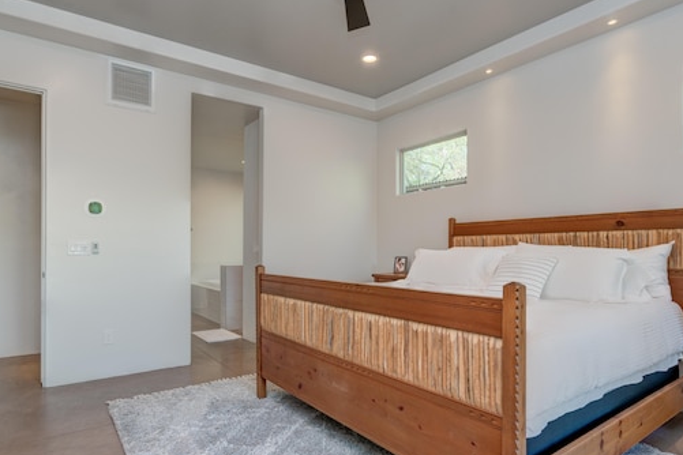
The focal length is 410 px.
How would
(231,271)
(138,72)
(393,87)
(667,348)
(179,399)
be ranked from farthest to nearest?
(231,271)
(393,87)
(138,72)
(179,399)
(667,348)

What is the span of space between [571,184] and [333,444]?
105 inches

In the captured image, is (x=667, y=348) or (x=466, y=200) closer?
(x=667, y=348)

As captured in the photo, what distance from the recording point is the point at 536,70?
362 cm

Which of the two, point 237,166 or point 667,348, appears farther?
point 237,166

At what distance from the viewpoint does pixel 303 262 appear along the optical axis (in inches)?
180

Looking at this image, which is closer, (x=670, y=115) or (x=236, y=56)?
(x=670, y=115)

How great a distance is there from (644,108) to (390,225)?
2.66 m

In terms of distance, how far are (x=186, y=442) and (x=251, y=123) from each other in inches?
138

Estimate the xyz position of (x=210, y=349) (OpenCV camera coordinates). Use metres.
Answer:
(-1.41, 1.31, 4.33)

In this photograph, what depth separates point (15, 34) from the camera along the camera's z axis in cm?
309

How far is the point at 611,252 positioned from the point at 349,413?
194 cm

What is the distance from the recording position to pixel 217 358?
3.95m

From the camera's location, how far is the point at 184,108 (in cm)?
382

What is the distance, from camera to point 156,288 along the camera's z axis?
11.9ft

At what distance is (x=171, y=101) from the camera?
375 centimetres

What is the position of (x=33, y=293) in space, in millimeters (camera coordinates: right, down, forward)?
(-3152, 678, 4079)

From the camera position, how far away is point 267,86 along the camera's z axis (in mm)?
4140

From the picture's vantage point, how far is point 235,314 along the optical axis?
5.54m

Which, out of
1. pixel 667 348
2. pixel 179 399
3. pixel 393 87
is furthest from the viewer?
pixel 393 87

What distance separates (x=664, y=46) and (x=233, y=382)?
153 inches

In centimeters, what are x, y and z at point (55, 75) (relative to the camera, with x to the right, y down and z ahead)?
(-227, -120, 322)

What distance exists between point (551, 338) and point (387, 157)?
378 cm
